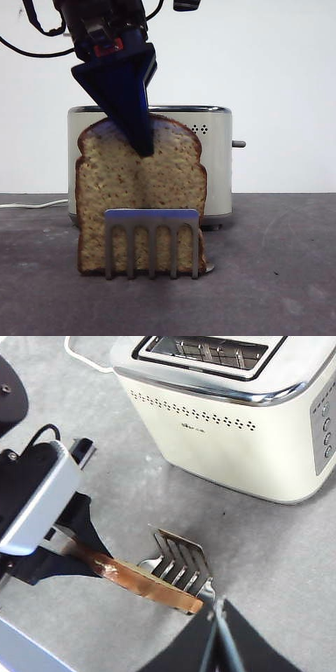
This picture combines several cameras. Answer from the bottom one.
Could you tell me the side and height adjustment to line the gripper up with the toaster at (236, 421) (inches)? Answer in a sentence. For a straight-on approach to the toaster at (236, 421), shift the end effector 0.7 in to the right and 1.4 in up.
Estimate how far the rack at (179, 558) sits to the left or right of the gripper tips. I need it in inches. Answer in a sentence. Taken left-right from the claw, the rack at (179, 558) is located 1.9 in to the left.
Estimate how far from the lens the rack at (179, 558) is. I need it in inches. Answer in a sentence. The depth of the rack at (179, 558) is 19.3 in.
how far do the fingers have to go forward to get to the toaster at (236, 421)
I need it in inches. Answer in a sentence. The along-axis distance from the fingertips to the toaster at (236, 421) works out to 11.4 in.
